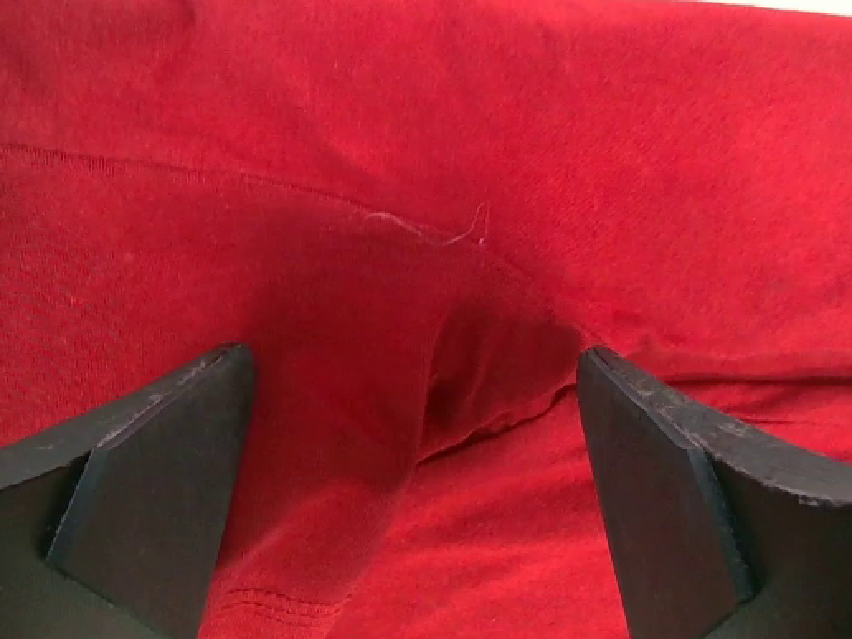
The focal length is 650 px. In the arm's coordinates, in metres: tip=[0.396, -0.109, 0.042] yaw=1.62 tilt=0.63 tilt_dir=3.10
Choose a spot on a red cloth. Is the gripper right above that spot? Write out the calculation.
Red cloth: at (420, 187)
Where the gripper would land: (415, 356)
Gap right in the picture ≈ 0.002 m
Gap up in the picture ≈ 0.038 m
Picture right, in the arm's axes = (cos(yaw), sin(yaw)) = (cos(1.62), sin(1.62)) = (-0.049, 0.999)
Picture up, in the arm's axes = (-sin(yaw), cos(yaw)) = (-0.999, -0.049)
Move = gap right · picture right + gap up · picture up = 0.002 · (-0.049, 0.999) + 0.038 · (-0.999, -0.049) = (-0.038, 0.000) m
Target = tip + move = (0.396, -0.109) + (-0.038, 0.000) = (0.358, -0.109) m
Length of the move = √((-0.038)² + 0.000²) = 0.038 m
Lined up (within 0.02 m)? 0.038 ≥ 0.02, so no
